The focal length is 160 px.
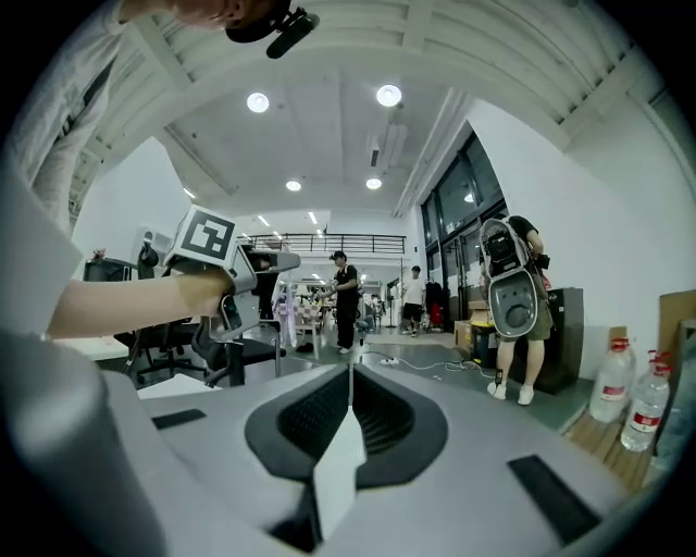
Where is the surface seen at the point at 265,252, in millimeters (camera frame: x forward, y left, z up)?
(228, 128, 46)

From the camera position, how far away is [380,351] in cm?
269.0

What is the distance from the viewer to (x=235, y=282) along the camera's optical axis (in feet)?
0.586

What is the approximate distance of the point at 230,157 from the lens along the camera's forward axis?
4029 millimetres

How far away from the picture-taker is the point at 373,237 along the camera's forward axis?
6676 millimetres

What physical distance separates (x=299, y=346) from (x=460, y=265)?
13.050 feet

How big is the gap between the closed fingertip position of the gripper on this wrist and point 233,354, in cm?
38.1

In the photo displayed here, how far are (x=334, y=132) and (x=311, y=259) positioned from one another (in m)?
4.409

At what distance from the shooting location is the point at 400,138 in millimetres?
3651

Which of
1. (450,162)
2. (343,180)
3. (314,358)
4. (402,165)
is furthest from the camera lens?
(343,180)

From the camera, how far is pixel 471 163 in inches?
114.74

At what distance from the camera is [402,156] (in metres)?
4.443

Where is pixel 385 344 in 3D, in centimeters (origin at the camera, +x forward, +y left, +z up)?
(324.2, -70.5, -124.9)

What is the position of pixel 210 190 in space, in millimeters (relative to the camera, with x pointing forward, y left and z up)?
(5233, 6076, 4012)

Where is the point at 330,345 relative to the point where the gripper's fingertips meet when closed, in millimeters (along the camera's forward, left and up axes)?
(2942, 403, -1137)

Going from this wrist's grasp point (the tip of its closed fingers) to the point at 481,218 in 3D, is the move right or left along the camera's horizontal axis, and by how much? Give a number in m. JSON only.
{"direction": "right", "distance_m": 2.758}

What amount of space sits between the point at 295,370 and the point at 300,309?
2.521 ft

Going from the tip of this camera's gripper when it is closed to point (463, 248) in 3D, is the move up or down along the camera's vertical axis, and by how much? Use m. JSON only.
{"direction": "up", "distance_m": 0.921}

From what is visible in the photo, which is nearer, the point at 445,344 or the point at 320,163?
the point at 445,344

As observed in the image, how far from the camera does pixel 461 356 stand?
210.8 centimetres

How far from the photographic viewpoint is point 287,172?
5212 mm

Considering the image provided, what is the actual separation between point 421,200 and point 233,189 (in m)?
7.709

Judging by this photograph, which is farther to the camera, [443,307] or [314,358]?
[443,307]

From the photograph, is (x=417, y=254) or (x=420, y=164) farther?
(x=417, y=254)

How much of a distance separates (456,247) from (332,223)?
4.927m

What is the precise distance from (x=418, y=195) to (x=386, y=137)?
2.314 meters

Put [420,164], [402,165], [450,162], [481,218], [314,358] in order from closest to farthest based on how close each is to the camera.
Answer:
1. [314,358]
2. [481,218]
3. [450,162]
4. [420,164]
5. [402,165]
